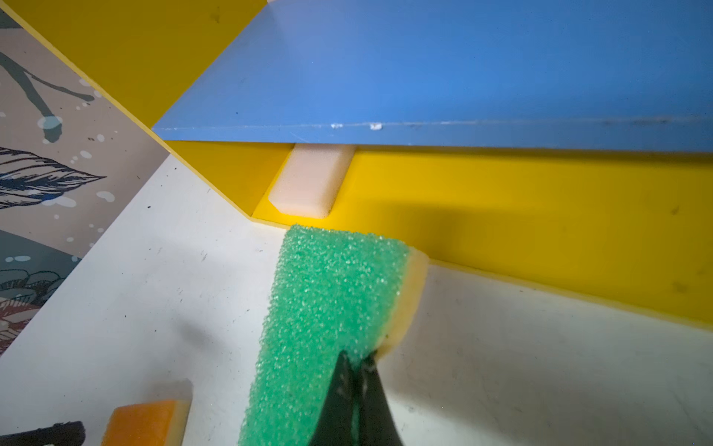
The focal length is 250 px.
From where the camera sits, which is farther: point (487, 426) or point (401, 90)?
point (487, 426)

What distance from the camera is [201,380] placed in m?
0.239

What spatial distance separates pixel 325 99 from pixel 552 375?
21.2 centimetres

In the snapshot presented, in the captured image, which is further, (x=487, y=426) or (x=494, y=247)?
(x=494, y=247)

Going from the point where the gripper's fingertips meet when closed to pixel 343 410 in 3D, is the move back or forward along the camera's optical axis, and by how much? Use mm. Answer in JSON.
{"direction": "back", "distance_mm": 28}

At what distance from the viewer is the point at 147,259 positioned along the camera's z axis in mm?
364

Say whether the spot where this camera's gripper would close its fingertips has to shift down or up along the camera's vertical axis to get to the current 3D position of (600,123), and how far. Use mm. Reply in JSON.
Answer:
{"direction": "up", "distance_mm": 79}

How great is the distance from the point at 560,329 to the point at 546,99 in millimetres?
152

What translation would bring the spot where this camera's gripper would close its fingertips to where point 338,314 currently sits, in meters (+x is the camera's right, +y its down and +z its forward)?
(-0.006, -0.015, 0.006)

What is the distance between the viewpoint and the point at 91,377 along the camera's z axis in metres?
0.286

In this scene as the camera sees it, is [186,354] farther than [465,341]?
Yes

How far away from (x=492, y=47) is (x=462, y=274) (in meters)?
0.151

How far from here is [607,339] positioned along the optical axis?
15.9cm

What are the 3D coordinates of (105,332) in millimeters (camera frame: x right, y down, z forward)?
(-316, 134, 316)

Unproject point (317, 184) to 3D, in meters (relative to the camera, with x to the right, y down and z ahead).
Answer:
(-0.040, -0.035, 0.267)

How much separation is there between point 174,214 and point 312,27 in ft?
1.143

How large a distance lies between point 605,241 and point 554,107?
0.147 metres

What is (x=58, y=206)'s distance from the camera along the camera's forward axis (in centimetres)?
44.3

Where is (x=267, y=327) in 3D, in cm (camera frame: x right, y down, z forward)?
(-4.3, 4.9, 12.1)

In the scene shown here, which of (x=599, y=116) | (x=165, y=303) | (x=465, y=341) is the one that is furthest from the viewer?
(x=165, y=303)

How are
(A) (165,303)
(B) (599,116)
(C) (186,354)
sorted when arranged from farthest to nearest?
(A) (165,303) > (C) (186,354) > (B) (599,116)

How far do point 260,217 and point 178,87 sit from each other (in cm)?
14.5

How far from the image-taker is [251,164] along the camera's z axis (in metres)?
0.308

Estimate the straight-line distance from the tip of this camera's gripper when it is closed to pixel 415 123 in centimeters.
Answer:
9.4

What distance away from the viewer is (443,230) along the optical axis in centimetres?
22.0

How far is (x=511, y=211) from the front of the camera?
208mm

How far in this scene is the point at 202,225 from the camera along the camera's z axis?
362 mm
